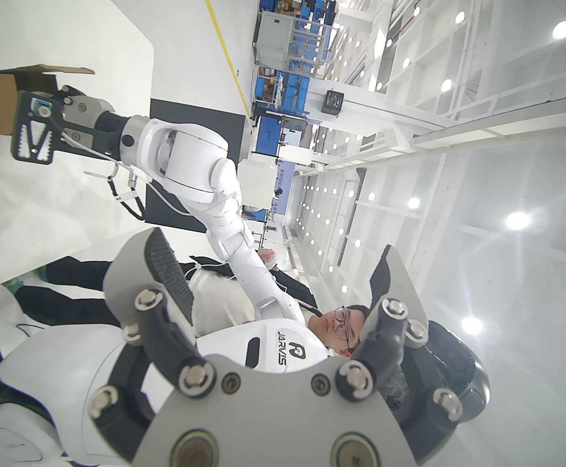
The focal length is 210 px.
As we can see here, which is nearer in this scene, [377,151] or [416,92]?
[416,92]

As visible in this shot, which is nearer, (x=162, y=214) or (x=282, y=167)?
(x=162, y=214)

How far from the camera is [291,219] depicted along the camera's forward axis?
28.063ft

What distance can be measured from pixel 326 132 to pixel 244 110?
351.1 centimetres

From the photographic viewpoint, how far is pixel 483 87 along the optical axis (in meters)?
3.62

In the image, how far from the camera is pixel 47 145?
0.663ft

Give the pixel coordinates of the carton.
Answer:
(17, 84)

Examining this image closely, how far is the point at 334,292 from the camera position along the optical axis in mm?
7076

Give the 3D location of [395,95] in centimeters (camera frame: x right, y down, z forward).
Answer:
(330.9, -389.2, 560.8)

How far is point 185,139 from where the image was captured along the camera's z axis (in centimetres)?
28.1

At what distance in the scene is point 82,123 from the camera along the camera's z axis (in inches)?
10.20

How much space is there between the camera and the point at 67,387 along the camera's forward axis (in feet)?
0.99

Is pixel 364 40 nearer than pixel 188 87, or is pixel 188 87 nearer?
pixel 188 87

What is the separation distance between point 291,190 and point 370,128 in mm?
3327

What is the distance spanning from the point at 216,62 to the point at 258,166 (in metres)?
2.77

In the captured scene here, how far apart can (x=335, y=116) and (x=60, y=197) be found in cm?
719.2

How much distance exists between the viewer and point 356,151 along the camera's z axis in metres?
6.88

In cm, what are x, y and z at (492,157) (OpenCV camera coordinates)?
(406.7, -149.4, 367.0)
